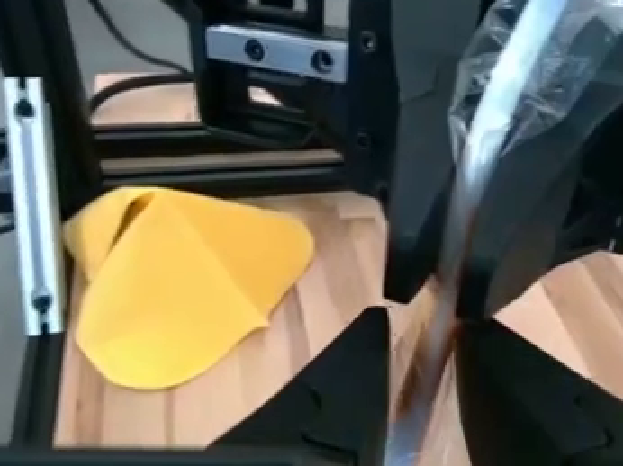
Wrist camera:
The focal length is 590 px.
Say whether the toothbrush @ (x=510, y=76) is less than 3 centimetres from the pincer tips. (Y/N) N
